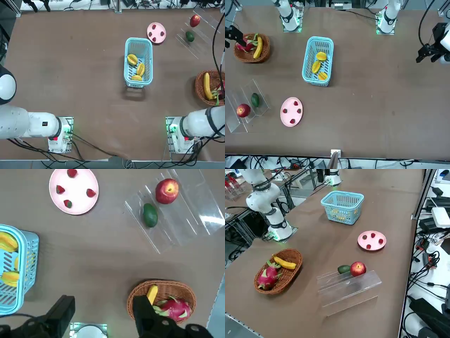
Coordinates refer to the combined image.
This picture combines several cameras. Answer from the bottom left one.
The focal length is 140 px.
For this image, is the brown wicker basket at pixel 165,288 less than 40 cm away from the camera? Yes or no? No
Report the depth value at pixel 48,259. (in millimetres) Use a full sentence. The range from the camera to pixel 48,259 is 636 mm.
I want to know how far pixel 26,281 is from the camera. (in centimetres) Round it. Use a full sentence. From the viewpoint of this photo, pixel 26,281 is 55 cm away.
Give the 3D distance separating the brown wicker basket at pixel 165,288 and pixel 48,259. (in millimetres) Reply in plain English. Straight-line distance, the brown wicker basket at pixel 165,288 to pixel 48,259: 588 mm.
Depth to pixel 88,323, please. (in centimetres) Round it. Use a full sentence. Pixel 88,323 has a depth from the camera of 73 cm.
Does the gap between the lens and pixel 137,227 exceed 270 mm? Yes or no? Yes
